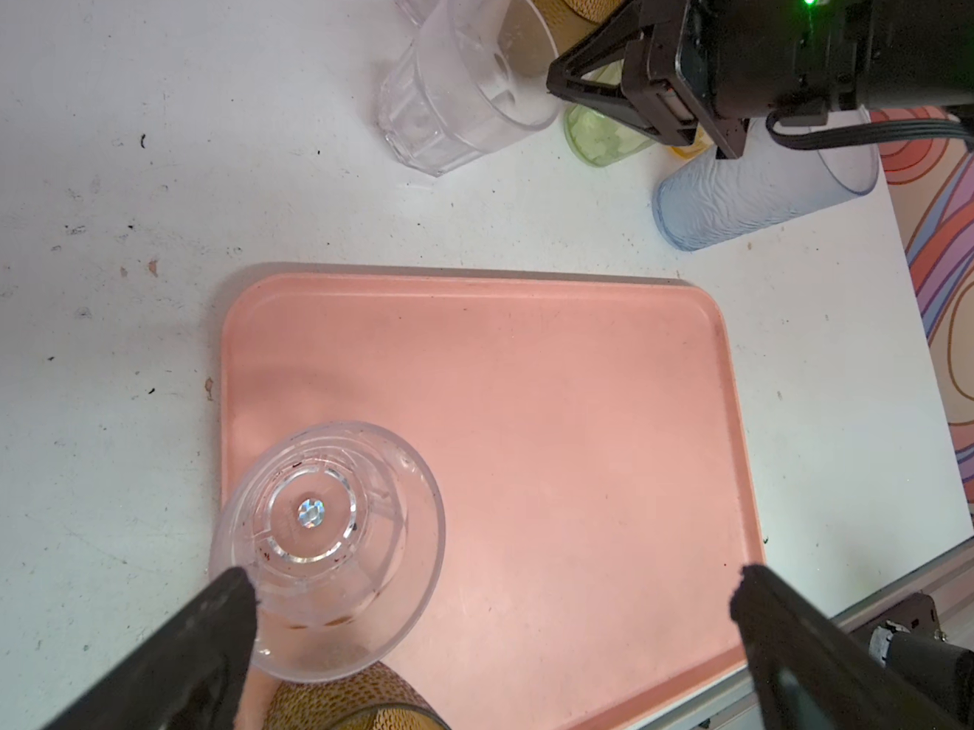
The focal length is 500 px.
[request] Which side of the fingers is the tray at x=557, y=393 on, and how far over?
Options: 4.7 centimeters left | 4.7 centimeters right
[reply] 4.7 centimeters right
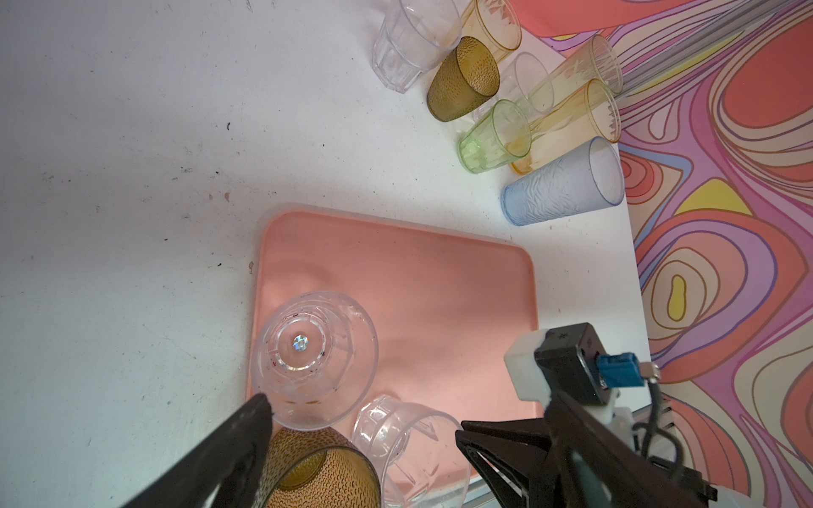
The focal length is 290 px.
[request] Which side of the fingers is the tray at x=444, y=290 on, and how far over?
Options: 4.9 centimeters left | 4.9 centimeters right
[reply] 4.9 centimeters right
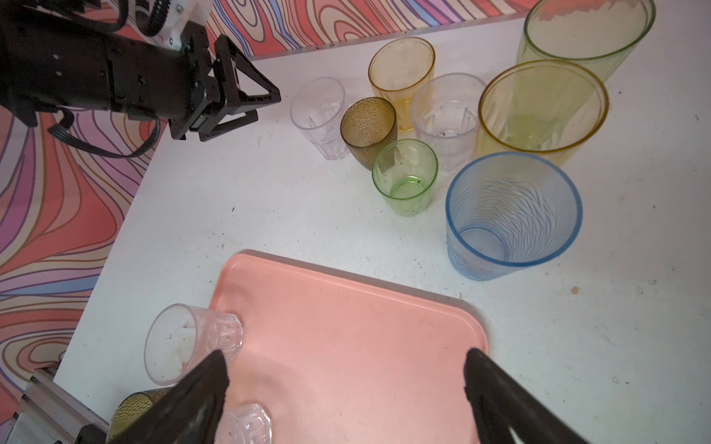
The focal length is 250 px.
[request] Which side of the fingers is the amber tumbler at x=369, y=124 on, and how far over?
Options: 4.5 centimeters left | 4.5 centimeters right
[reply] 4.5 centimeters right
